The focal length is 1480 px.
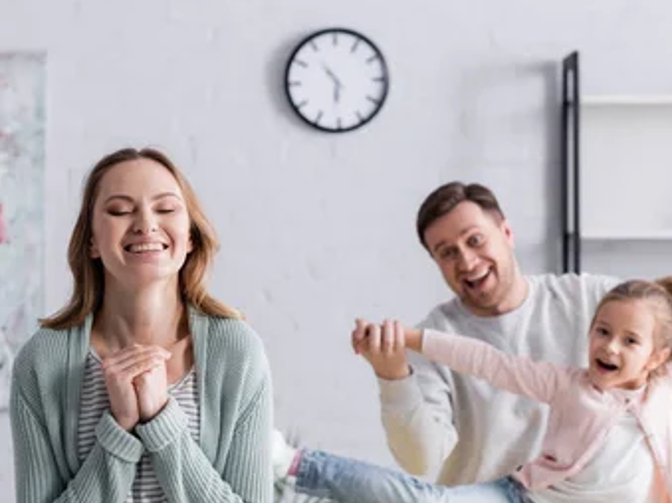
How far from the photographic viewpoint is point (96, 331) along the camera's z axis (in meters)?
1.76

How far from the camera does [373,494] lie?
6.99 ft

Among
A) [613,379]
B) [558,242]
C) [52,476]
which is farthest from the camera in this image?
[558,242]

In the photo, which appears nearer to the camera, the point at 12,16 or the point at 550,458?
the point at 550,458

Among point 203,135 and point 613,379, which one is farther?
point 203,135

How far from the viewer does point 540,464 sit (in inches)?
87.3

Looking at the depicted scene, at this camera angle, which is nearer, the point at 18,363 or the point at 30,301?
the point at 18,363

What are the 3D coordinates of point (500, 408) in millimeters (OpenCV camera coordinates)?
(278, 266, 2492)

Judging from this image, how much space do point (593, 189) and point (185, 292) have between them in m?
2.40

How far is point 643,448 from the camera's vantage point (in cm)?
222

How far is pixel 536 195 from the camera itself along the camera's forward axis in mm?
4006

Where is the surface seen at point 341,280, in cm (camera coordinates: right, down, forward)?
(2, 8, 403)

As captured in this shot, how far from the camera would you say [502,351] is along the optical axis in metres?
2.39

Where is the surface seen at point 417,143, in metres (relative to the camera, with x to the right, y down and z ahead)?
(0.22, -0.29, 4.03)

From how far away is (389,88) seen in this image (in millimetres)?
4022

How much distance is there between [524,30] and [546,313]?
1683 mm

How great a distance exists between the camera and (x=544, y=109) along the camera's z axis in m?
4.01

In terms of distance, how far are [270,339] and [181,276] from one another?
226cm

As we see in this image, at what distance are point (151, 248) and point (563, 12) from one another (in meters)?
2.57

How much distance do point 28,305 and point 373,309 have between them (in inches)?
37.1

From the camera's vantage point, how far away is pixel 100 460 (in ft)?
5.40

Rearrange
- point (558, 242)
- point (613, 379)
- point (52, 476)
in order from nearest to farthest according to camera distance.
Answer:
point (52, 476) → point (613, 379) → point (558, 242)

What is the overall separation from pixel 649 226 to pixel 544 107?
1.41ft
